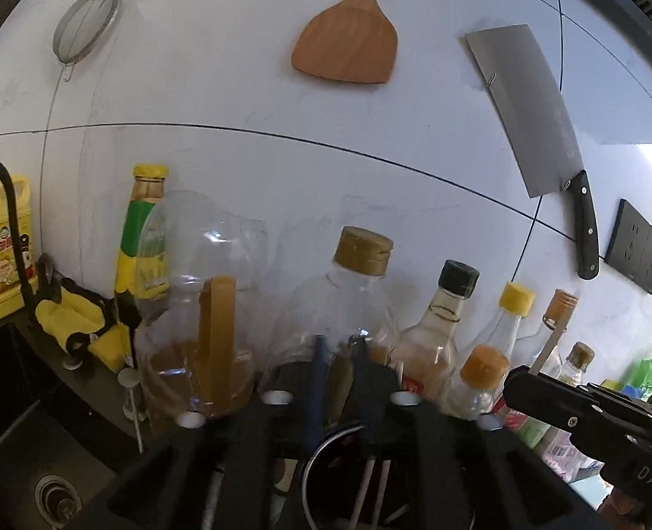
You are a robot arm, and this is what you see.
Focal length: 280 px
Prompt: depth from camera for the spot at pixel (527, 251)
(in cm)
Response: approx. 23.9 cm

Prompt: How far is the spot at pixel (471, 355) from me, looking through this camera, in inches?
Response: approx. 7.1 in

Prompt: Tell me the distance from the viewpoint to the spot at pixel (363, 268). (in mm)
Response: approx. 168 mm

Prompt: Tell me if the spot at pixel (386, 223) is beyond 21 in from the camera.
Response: no

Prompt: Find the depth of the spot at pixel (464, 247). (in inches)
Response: approx. 9.8 in

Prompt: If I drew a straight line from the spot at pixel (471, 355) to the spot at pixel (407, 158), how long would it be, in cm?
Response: approx. 17.6 cm

